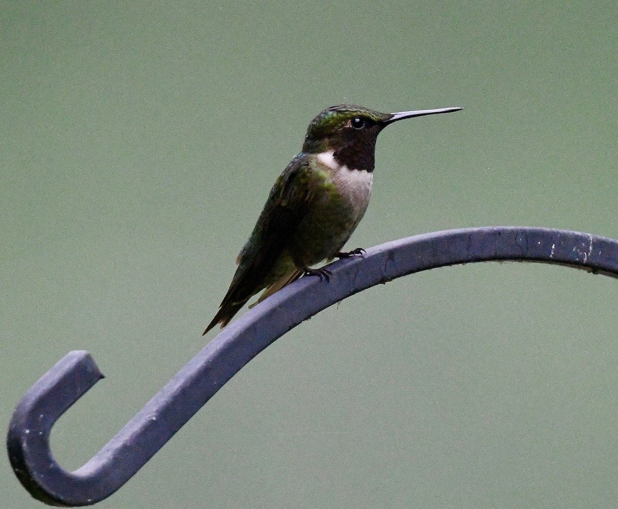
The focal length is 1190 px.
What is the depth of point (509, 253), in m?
0.237
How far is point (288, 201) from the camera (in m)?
0.266
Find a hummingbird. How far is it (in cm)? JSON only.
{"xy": [311, 204], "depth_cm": 26.8}
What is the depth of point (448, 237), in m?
0.232
